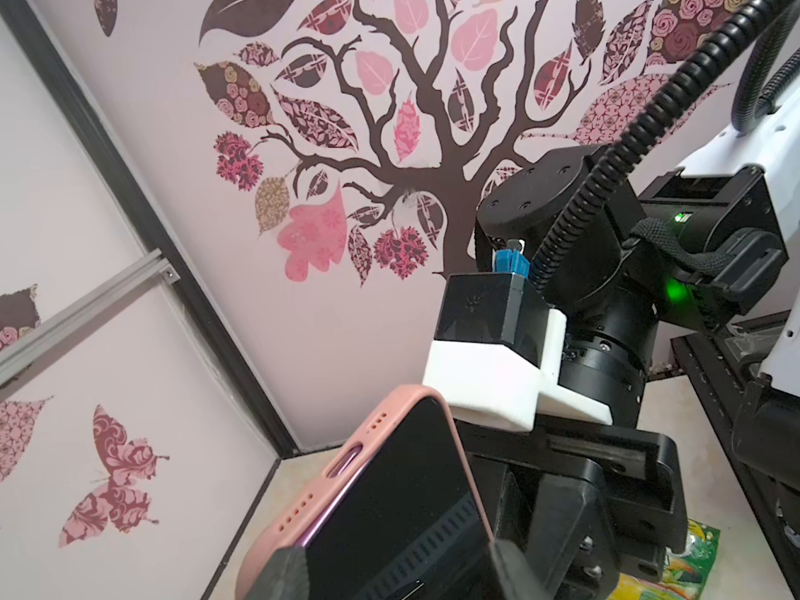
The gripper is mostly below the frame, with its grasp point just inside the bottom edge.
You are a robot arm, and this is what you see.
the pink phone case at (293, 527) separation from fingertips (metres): 0.024
